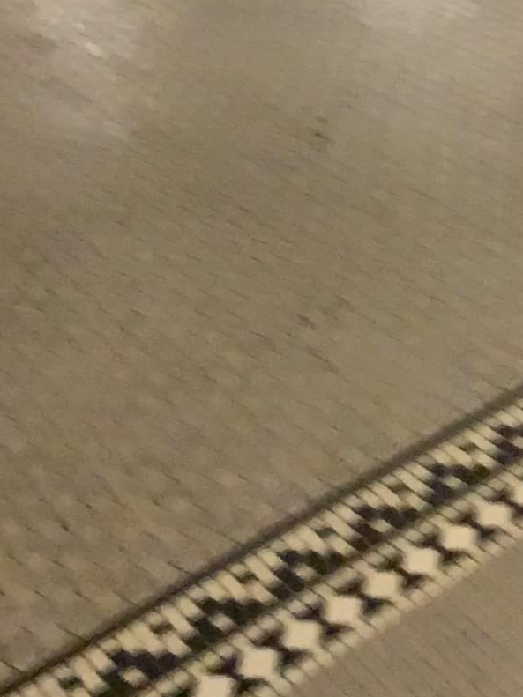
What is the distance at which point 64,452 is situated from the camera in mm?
2073

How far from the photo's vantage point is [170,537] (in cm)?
191

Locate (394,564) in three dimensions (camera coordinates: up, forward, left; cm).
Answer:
(-27, 183, -17)

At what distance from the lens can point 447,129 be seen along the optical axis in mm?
2733

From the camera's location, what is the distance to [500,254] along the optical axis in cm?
236

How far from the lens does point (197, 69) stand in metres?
3.07

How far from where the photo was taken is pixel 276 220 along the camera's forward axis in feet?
8.28

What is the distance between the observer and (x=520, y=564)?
1801mm

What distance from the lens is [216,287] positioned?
2380mm

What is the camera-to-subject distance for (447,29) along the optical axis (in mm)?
3121
